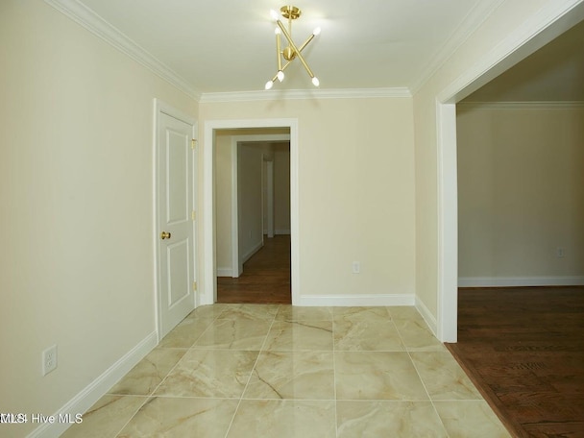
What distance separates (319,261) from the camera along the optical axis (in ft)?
11.4

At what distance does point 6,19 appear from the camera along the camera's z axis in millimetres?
1422

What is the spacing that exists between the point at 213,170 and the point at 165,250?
44.1 inches

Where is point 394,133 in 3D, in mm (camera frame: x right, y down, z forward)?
(1113, -934, 3374)

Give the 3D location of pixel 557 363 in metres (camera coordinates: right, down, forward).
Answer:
(1.94, 1.06, 2.25)

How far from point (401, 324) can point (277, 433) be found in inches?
68.9

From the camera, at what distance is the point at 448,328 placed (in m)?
2.62

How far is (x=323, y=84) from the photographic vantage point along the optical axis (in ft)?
10.2

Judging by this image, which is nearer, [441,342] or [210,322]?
[441,342]

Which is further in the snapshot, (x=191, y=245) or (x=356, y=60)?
(x=191, y=245)

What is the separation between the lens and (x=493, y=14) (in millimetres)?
1772

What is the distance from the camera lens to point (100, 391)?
6.53 feet

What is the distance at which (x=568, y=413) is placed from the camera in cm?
175

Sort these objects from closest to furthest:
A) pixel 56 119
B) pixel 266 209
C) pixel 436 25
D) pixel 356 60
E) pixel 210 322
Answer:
pixel 56 119, pixel 436 25, pixel 356 60, pixel 210 322, pixel 266 209

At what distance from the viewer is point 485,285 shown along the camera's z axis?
419 centimetres

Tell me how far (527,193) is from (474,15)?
3.14 metres

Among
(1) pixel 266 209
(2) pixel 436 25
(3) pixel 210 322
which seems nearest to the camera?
(2) pixel 436 25

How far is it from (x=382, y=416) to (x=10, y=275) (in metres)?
2.00

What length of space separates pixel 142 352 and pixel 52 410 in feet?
2.68

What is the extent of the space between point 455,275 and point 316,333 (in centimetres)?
130

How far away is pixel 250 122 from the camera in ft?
11.3

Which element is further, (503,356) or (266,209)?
(266,209)

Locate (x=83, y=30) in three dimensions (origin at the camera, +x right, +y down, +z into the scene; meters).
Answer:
(-1.24, -1.12, 1.87)
